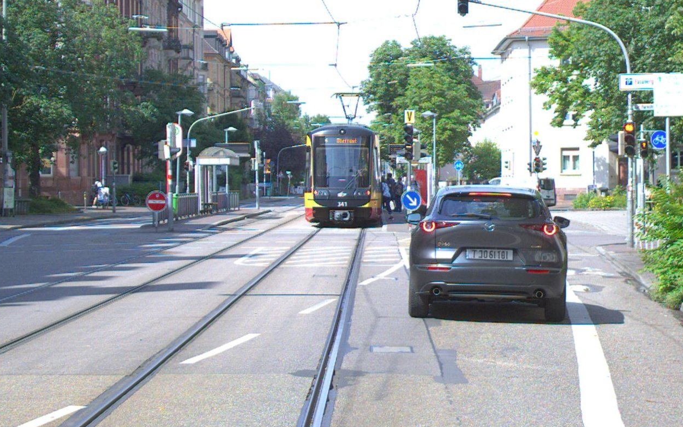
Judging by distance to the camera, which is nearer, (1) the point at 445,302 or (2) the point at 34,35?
(1) the point at 445,302

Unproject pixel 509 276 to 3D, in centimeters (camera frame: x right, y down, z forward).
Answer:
(183, 68, 2035)

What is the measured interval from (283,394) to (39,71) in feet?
217

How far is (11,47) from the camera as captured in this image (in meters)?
73.6

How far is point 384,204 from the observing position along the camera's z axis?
62.5 metres

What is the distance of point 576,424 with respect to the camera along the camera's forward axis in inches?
478

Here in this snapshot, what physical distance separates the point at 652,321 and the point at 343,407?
32.9 ft

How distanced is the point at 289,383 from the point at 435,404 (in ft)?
5.64

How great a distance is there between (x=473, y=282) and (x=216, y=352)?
4.25m

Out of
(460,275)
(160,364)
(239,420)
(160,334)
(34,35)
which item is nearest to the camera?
(239,420)

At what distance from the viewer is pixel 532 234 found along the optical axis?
2040 centimetres

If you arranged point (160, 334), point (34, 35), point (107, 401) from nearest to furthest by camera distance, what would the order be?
point (107, 401) < point (160, 334) < point (34, 35)

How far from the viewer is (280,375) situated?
14997 mm

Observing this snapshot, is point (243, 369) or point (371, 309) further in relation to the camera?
point (371, 309)

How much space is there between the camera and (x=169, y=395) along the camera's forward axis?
13.6 metres

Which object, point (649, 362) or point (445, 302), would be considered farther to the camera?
point (445, 302)

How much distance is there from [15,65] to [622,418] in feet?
216

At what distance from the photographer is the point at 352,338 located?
18868mm

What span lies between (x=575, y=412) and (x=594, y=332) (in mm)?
7369

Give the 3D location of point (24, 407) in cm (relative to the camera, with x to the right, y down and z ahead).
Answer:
(-216, 132, 1288)

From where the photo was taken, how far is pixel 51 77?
78.6 m

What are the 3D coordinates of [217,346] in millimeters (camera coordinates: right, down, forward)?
(-1158, 1241, 17606)

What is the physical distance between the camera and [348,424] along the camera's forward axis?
1195cm
